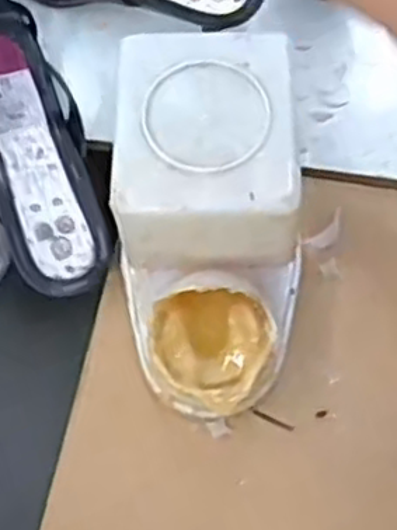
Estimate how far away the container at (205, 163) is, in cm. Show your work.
Endpoints: (205, 33), (205, 265)
Physical size ≈ 12.8 cm
Size in pixels = 265 - 33 = 232 px
Focal length ≈ 890 px
Depth = focal length * physical size / size in pixels = 890 * 12.8 / 232 = 49.1 cm
